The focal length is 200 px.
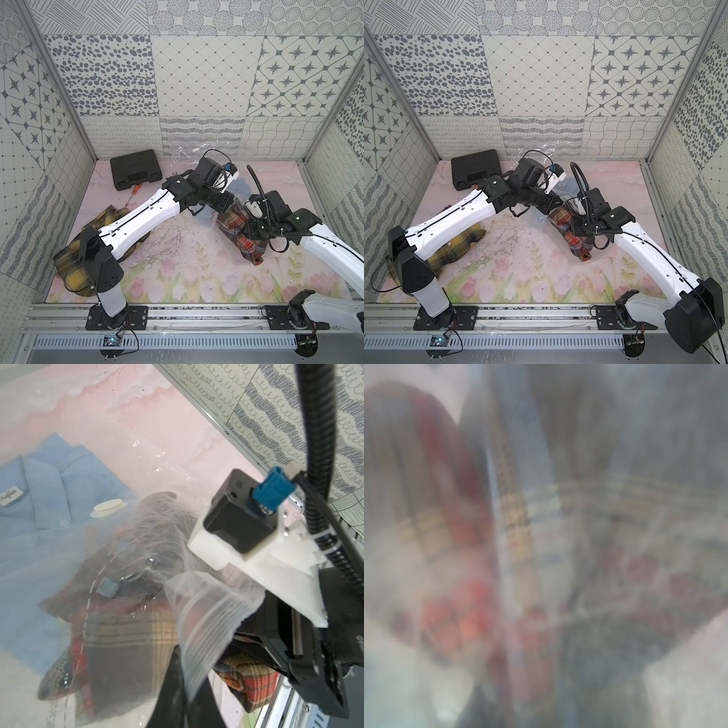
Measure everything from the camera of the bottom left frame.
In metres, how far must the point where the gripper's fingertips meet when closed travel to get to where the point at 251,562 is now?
0.053

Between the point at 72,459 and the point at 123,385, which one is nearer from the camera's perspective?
the point at 72,459

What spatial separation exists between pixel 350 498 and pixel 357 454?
0.111 meters

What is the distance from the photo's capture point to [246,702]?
170mm

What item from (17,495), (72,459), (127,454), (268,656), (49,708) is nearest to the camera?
(268,656)

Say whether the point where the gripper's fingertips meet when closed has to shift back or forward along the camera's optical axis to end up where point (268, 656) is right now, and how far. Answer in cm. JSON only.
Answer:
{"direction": "forward", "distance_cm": 5.3}

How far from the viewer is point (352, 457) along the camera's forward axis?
43.8cm

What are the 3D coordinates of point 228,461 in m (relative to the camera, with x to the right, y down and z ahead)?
(0.112, -0.190, 0.480)

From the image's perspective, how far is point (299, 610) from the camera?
0.114m

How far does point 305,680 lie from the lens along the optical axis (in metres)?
0.108

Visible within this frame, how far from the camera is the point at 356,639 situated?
110 millimetres

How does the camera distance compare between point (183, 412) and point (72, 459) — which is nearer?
point (72, 459)

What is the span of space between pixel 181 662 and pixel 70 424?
451mm

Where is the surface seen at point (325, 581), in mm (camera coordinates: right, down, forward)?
(88, 20, 124)

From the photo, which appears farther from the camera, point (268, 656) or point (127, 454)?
point (127, 454)

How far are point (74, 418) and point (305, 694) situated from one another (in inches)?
19.69

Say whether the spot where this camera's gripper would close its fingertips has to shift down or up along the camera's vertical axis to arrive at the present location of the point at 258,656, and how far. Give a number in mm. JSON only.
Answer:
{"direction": "down", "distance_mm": 29}

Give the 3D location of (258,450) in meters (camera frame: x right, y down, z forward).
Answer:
(0.216, -0.251, 0.561)

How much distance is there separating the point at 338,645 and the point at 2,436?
0.505m

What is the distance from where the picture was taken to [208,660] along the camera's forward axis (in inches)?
3.17

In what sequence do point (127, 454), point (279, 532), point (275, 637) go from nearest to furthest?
point (279, 532) → point (275, 637) → point (127, 454)

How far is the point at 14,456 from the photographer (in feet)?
1.120

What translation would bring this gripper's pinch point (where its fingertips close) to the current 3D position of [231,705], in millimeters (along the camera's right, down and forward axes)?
(79, 195, 240)

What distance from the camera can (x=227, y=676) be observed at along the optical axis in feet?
0.576

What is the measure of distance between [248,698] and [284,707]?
0.275 metres

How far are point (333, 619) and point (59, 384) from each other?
1.808ft

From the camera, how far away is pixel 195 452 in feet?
1.501
